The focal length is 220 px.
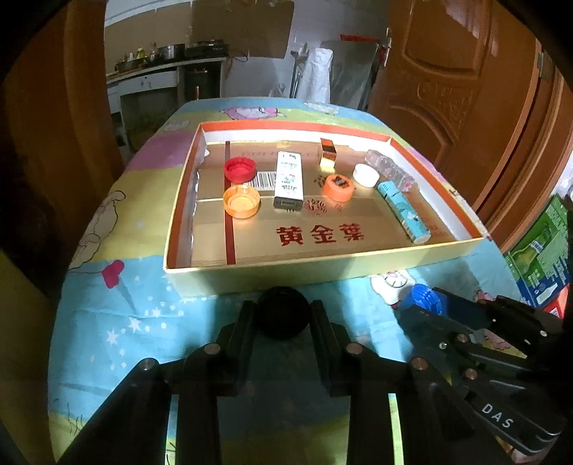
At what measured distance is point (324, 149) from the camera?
0.238m

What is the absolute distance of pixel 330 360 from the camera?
74 millimetres

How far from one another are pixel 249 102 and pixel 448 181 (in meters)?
0.646

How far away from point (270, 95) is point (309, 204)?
1.283 meters

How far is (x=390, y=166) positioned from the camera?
243 millimetres

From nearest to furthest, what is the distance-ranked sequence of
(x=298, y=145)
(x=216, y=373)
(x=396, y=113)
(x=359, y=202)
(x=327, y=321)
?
(x=216, y=373) → (x=327, y=321) → (x=359, y=202) → (x=298, y=145) → (x=396, y=113)

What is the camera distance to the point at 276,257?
16.1cm

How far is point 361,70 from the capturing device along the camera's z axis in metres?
1.035

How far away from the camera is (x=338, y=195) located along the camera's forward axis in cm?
20.0

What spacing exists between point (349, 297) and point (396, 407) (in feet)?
0.279

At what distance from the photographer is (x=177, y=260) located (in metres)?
0.126

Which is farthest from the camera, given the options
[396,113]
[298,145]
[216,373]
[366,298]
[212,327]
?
[396,113]

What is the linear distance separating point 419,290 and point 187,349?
15.8 cm

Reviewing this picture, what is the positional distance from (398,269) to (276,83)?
7.021 feet

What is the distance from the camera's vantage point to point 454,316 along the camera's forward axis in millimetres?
121

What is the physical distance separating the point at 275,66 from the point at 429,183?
79.89 inches

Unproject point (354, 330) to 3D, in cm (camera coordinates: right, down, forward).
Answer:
(4.6, 5.3, 13.2)

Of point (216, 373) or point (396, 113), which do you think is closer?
point (216, 373)

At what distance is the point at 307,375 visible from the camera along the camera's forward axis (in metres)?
0.112

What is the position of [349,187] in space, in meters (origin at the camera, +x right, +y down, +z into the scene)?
(0.064, -0.061, 0.202)

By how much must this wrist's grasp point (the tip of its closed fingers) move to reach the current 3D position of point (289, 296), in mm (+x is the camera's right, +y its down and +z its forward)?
(4, -9, -9)

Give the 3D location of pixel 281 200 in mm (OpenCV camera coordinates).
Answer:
(-2, -42, 182)

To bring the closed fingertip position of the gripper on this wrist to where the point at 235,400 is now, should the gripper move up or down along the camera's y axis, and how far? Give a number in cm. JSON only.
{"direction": "down", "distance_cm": 4.7}

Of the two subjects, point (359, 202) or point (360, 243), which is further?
point (359, 202)

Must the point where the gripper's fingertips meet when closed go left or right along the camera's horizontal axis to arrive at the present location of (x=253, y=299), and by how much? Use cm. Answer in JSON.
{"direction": "left", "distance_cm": 1.9}

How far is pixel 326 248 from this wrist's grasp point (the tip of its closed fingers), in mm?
64

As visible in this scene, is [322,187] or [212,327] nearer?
[212,327]
